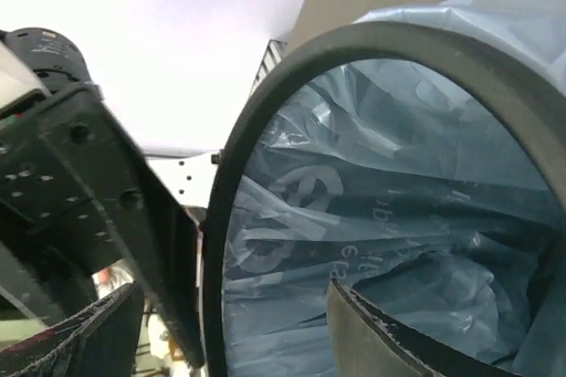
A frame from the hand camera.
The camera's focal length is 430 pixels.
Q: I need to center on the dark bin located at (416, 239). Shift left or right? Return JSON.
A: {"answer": "right"}
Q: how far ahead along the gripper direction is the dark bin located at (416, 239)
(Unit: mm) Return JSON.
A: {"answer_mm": 65}
